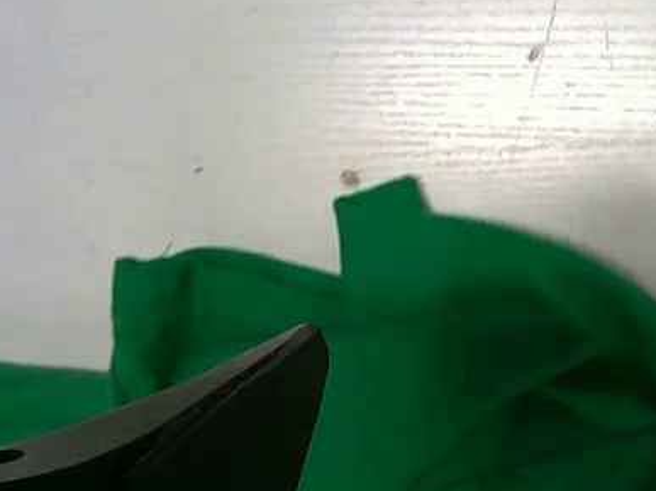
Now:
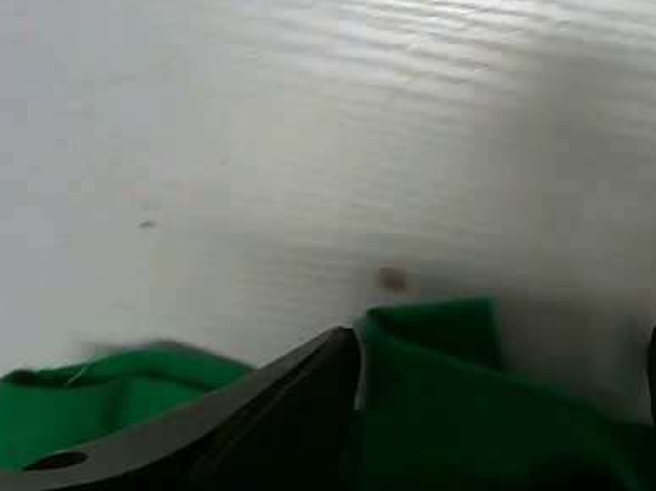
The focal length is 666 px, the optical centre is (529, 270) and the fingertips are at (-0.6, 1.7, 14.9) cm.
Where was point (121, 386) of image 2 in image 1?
[187, 270]
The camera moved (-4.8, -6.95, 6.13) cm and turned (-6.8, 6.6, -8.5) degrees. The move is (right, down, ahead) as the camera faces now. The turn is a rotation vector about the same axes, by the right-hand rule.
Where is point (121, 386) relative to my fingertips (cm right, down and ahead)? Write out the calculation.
Same point in image 1: (187, 270)
Lens distortion: small
With the camera's turn undone = (187, 270) rotated by (6.8, -6.6, 8.5) degrees = (89, 127)
Parallax in y = 127 - 386 = -259 px
Pixels from centre = 127 - 270 = -143 px
Depth = (focal length × move down - pixels from centre × move ahead) / parallax = (666 × (-6.95) - (-143) × 6.13) / (-259) = (-4628.7 - (-876.59)) / (-259) = -3752.11 / (-259) = 14.5 cm
Right of the camera = (x - centre x) × depth / focal length = (121 - 529) × 14.5 / 666 = -8.9 cm
Down from the camera = (y - centre y) × depth / focal length = (386 - 270) × 14.5 / 666 = 2.5 cm
From the fingertips = (right, down, depth) - fingertips = (-8.9, 2.5, 14.5) - (-0.6, 1.7, 14.9) = (-8.3, 0.8, -0.4) cm
Between the fingers? no
